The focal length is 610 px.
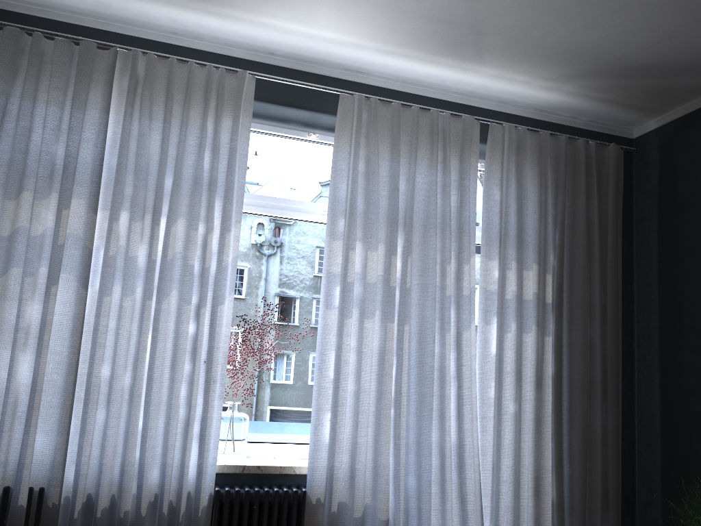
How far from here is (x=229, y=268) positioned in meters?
2.92

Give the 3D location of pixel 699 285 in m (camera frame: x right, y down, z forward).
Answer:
(1.94, 0.07, 3.36)

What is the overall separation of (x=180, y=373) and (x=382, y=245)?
3.92ft

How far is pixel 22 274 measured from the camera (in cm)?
267

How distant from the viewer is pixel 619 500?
11.2 feet

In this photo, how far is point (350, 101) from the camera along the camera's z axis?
10.6 ft

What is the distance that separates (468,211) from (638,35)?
1.16 metres

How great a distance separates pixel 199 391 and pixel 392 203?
4.44 feet

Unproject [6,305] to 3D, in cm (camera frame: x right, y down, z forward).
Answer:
(-151, 14, 266)

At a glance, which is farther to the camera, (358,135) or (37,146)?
(358,135)

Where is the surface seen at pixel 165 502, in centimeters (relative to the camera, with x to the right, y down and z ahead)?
(-82, 101, 267)

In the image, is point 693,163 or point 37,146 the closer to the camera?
point 37,146

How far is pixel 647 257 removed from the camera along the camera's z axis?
3.76 m

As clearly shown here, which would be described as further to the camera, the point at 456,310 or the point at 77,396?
the point at 456,310

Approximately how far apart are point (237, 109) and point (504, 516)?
248cm

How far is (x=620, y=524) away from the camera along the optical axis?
3403 mm

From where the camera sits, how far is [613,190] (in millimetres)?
3617

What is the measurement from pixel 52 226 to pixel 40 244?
0.34ft

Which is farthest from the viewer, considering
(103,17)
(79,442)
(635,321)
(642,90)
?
(635,321)

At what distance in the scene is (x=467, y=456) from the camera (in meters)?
3.09

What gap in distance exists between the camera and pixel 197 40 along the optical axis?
10.5 ft

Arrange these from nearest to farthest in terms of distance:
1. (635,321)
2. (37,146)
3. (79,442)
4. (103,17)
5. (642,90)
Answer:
(79,442) < (37,146) < (103,17) < (642,90) < (635,321)

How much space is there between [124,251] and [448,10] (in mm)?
1868
